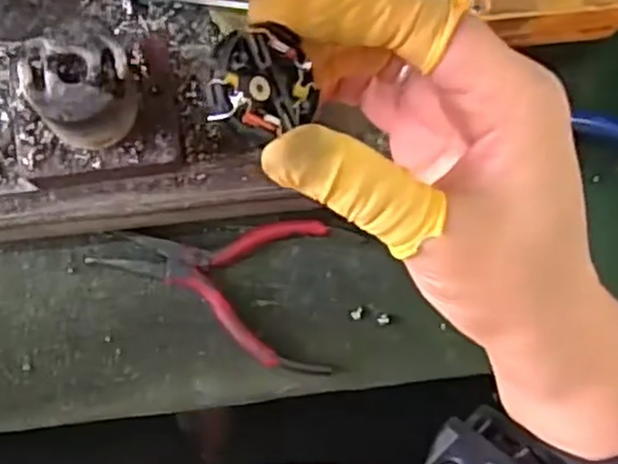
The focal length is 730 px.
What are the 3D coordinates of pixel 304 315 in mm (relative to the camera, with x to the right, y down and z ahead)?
(-3, 40, 346)

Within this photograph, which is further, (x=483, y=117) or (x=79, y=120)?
(x=79, y=120)

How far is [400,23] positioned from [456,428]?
0.155 metres

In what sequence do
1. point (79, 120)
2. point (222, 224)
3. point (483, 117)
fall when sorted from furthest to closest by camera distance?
point (222, 224), point (79, 120), point (483, 117)

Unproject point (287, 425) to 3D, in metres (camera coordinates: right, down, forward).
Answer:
(-0.017, 0.145, 0.536)

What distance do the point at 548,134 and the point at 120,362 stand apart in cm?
21.5

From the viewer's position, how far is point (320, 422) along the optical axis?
0.530m

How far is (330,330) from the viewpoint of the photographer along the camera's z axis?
1.135ft

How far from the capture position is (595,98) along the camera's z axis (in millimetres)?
387

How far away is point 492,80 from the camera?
0.202 metres

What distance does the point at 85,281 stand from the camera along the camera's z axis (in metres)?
0.334

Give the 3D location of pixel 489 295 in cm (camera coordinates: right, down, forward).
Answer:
(5.1, 1.9, 21.6)

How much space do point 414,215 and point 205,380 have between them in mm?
169

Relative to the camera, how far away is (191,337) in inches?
13.23

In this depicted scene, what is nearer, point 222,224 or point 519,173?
point 519,173

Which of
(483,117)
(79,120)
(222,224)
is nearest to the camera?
(483,117)

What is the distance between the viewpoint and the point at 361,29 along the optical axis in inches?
7.86

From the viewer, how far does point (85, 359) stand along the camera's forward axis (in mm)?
328

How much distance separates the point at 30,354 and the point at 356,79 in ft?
0.638

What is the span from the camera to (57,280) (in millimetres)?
332

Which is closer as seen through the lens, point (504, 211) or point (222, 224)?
point (504, 211)

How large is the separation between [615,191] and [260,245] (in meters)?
0.173
